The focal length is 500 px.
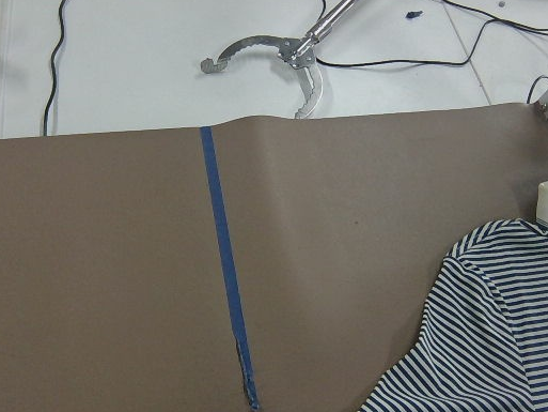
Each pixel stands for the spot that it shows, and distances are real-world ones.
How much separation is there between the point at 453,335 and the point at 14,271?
0.352 metres

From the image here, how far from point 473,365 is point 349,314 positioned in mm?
108

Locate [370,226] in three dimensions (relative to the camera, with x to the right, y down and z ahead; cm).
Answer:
(8.6, 1.8, 44.6)

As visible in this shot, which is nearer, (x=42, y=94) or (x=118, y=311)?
(x=118, y=311)

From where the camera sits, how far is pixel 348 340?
39.4cm

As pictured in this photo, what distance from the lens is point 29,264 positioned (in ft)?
1.260

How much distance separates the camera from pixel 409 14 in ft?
2.450

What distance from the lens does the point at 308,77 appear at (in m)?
0.652

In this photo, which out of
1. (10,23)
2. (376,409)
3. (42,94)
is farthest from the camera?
(10,23)

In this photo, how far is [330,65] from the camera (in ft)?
2.220

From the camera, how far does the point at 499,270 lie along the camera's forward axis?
442 millimetres

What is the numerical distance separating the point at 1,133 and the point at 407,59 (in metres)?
0.528

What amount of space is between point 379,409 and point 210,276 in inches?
6.45

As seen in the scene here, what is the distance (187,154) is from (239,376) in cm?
19.8

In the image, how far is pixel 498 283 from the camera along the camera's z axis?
43.5 cm

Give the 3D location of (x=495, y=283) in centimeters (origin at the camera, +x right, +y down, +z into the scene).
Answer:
(19.5, 6.8, 43.5)

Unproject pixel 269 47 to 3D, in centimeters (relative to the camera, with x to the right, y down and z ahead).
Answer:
(-0.6, -21.2, 67.0)

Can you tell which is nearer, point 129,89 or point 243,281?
point 243,281

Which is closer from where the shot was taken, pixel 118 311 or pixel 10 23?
pixel 118 311

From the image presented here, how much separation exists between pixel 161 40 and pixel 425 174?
38.3 cm

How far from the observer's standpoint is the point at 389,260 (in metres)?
0.433

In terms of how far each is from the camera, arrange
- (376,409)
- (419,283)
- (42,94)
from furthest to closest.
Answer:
(42,94) > (419,283) > (376,409)

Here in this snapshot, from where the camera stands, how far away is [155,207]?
0.422 metres
